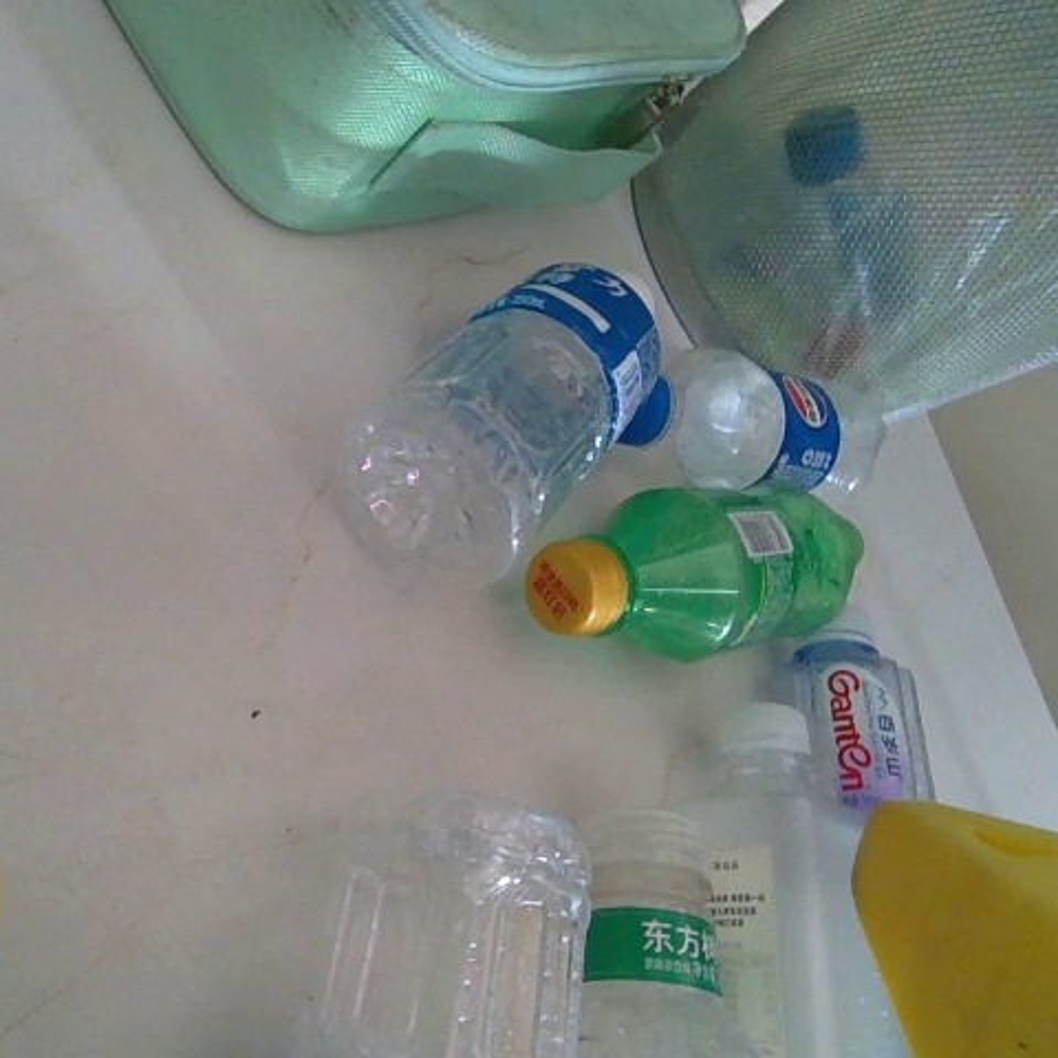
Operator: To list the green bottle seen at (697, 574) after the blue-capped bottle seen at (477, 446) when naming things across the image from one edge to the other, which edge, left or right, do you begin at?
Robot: left
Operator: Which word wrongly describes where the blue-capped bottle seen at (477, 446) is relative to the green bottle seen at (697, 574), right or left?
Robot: right
